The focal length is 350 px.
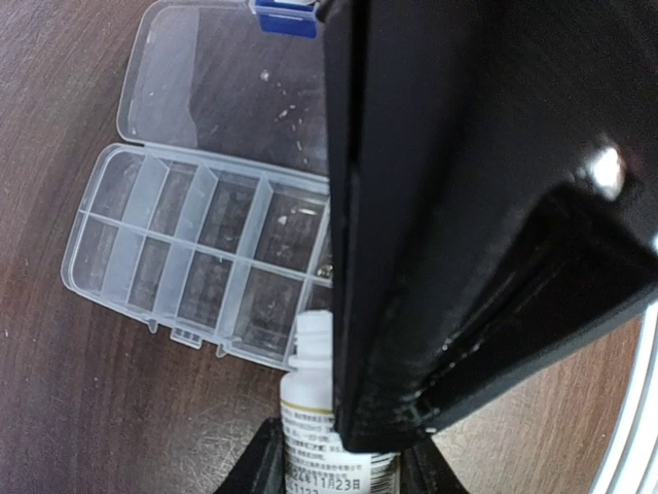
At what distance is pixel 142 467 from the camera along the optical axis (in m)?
0.12

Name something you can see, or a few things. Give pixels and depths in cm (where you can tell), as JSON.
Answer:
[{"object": "clear organizer box", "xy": [185, 237]}, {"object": "small white bottle", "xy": [308, 413], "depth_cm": 7.5}]

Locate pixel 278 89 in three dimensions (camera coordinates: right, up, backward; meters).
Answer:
(-0.028, 0.077, -0.145)

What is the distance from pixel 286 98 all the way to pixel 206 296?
0.09 meters

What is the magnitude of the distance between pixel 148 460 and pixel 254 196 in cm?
12.5

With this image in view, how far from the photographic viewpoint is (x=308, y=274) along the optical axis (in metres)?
0.13

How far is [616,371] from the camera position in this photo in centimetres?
12.6

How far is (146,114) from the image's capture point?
143 mm

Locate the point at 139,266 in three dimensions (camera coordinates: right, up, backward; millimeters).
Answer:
(-85, -4, -131)

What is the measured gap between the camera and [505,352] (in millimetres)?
54

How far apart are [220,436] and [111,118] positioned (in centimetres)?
16.1

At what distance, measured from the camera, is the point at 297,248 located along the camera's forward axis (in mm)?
133

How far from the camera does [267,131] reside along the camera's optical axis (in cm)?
14.1

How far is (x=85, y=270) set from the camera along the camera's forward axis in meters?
0.13

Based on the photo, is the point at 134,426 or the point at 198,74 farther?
the point at 198,74

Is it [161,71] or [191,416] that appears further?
[161,71]

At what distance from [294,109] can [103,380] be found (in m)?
0.15

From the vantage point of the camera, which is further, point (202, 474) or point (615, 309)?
point (202, 474)
